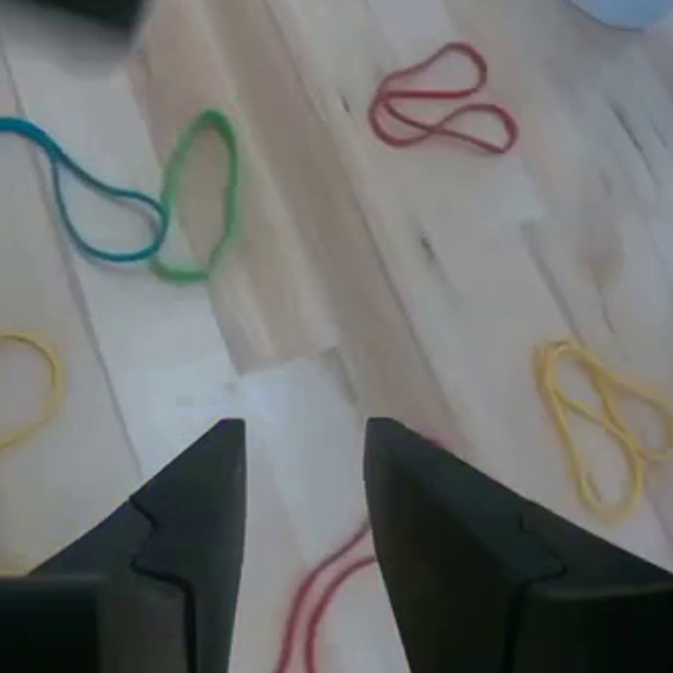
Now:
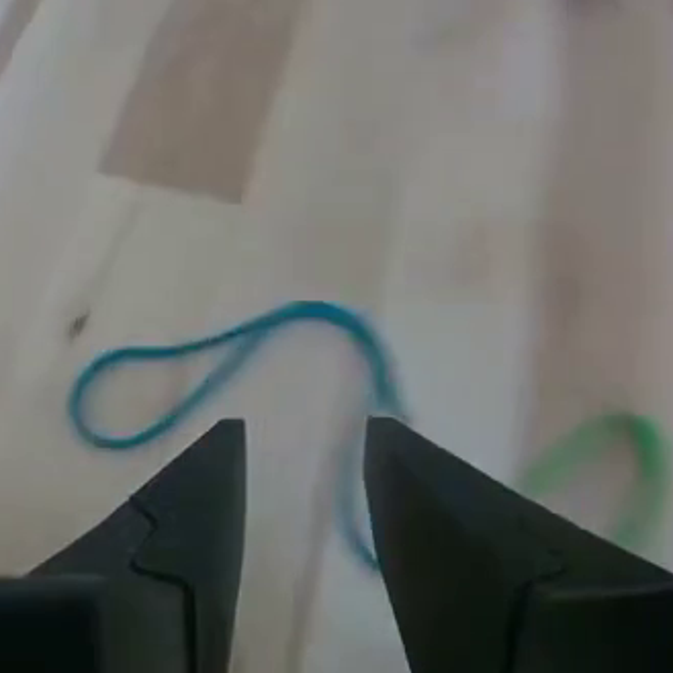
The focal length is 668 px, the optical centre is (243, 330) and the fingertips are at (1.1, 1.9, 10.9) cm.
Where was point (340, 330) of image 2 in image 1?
[12, 133]
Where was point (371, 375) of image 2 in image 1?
[47, 155]
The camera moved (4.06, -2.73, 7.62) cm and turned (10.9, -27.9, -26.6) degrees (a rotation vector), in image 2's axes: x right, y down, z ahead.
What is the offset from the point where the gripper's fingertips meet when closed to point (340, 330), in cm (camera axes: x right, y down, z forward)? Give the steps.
Match in image 1: (12, 133)
Lens distortion: small
With the camera's turn undone = (12, 133) rotated by (-10.9, 27.9, 26.6) degrees = (416, 262)
Parallax in x = 416 - 340 = 76 px
Pixels from centre = 416 - 243 = 173 px
Depth = (focal length * move right - pixels from centre * move ahead) / parallax = (668 * 4.06 - 173 * 7.62) / 76 = (2712.08 - 1318.26) / 76 = 1393.82 / 76 = 18.3 cm
Right of the camera = (x - centre x) * depth / focal length = (340 - 243) * 18.3 / 668 = 2.7 cm
Down from the camera = (y - centre y) * depth / focal length = (330 - 330) * 18.3 / 668 = 0.0 cm
From the fingertips = (right, down, depth) - fingertips = (2.7, 0.0, 18.3) - (1.1, 1.9, 10.9) = (1.6, -1.9, 7.4) cm
Between the fingers? no
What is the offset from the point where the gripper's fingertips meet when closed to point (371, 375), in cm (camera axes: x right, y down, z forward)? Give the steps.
Match in image 1: (47, 155)
Lens distortion: small
With the camera's turn undone = (47, 155) rotated by (-10.9, 27.9, 26.6) degrees = (437, 292)
Parallax in y = 292 - 375 = -83 px
Pixels from centre = 292 - 330 = -38 px
Depth = (focal length * move down - pixels from centre * move ahead) / parallax = (668 * (-2.73) - (-38) * 7.62) / (-83) = (-1823.64 - (-289.56)) / (-83) = -1534.08 / (-83) = 18.5 cm
Right of the camera = (x - centre x) * depth / focal length = (371 - 243) * 18.5 / 668 = 3.5 cm
Down from the camera = (y - centre y) * depth / focal length = (375 - 330) * 18.5 / 668 = 1.2 cm
From the fingertips = (right, down, depth) - fingertips = (3.5, 1.2, 18.5) - (1.1, 1.9, 10.9) = (2.4, -0.7, 7.6) cm
Between the fingers? no
